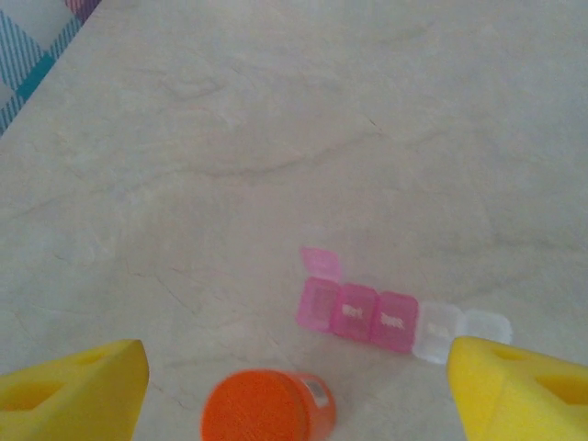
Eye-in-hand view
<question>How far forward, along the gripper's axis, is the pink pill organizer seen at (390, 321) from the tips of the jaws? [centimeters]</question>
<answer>13.0</answer>
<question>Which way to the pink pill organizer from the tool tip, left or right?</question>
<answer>right</answer>
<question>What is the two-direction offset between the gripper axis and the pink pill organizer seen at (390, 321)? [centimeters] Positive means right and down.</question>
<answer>(6.9, 10.3)</answer>
